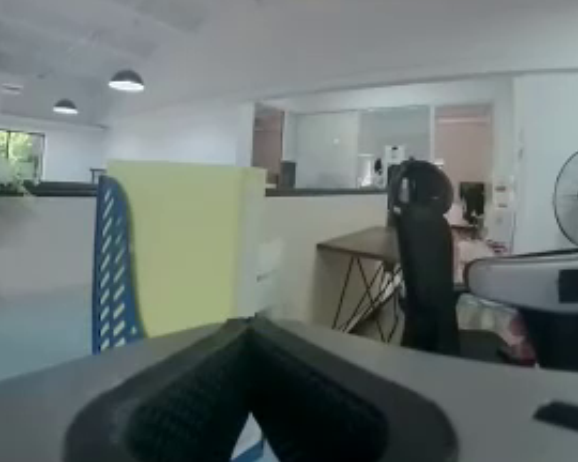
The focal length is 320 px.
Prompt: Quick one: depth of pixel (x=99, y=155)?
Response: 6016 mm

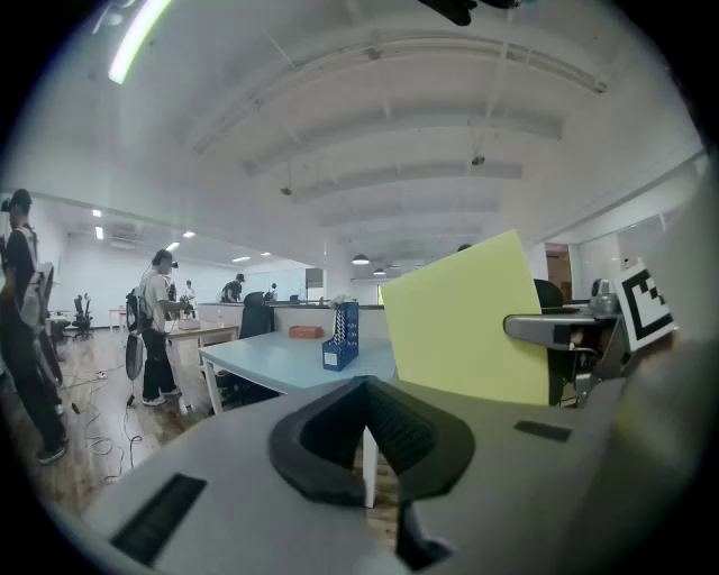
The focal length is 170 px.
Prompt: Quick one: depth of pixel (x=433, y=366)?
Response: 209 mm

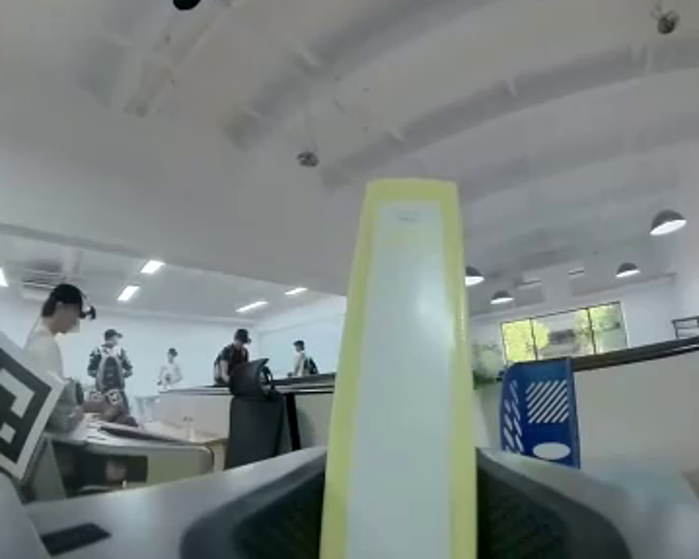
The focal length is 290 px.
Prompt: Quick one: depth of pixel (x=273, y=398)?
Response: 1112 mm

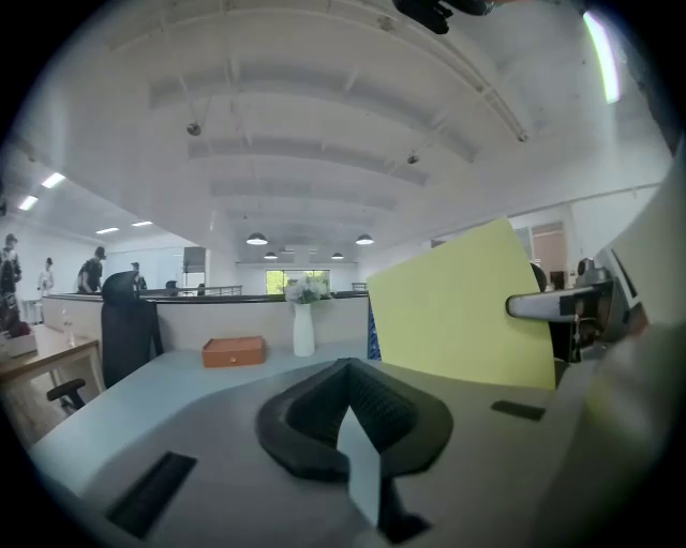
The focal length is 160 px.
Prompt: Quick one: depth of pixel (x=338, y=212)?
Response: 5213 mm

